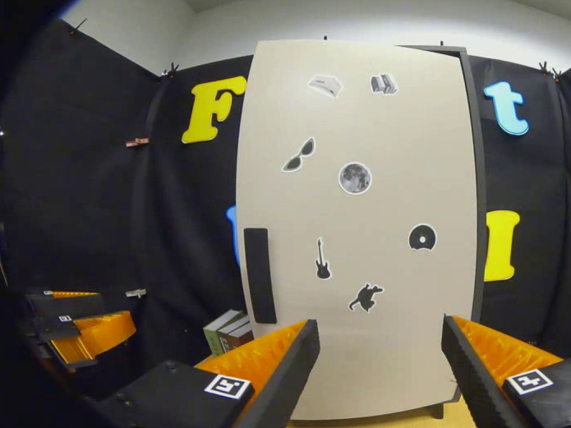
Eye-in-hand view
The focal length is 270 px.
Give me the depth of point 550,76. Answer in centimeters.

~56.7 centimeters

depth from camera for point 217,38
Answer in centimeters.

~76.6 centimeters

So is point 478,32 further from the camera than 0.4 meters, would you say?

Yep

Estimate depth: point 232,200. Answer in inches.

~30.2 inches

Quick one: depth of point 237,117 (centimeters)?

~75.9 centimeters

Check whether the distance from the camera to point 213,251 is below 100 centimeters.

Yep

